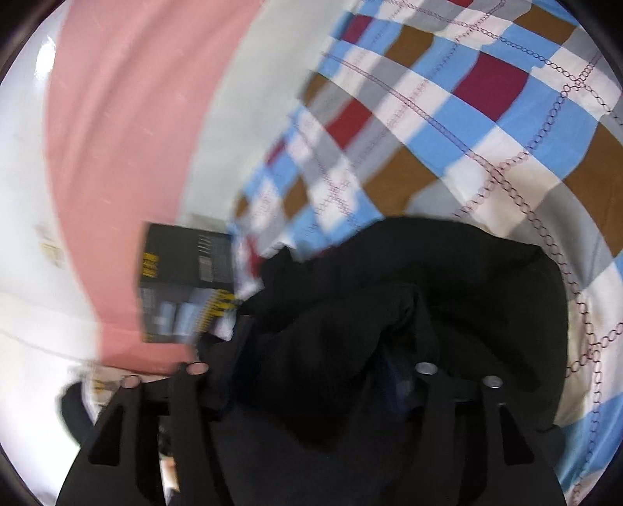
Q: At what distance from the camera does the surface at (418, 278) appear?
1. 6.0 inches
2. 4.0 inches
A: 1
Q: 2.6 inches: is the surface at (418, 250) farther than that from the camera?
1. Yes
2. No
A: 1
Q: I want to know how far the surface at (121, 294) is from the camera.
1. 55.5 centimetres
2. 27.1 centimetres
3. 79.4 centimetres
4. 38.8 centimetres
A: 3
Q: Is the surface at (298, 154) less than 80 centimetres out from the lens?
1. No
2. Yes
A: 2
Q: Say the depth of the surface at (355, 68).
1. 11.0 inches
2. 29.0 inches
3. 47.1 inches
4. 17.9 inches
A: 1
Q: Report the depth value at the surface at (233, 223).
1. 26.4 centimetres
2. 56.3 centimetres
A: 2
